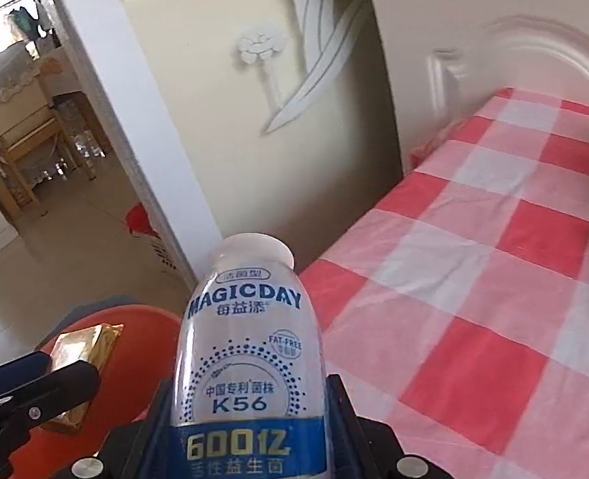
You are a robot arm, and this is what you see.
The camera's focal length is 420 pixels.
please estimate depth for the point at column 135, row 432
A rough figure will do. From where the picture was taken, the point at column 135, row 432 is about 3in away.
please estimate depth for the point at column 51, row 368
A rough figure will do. From where the picture was taken, the point at column 51, row 368 is about 8in away.
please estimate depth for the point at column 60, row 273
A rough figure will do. From where the picture was taken, the point at column 60, row 273 is about 59in away.
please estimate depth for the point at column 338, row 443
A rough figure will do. From where the picture was taken, the point at column 338, row 443 is about 4in away.
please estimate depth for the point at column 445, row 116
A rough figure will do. From where the picture was taken, the point at column 445, row 116 is about 19in away.
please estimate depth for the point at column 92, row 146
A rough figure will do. From where the picture was taken, the point at column 92, row 146 is about 93in away.
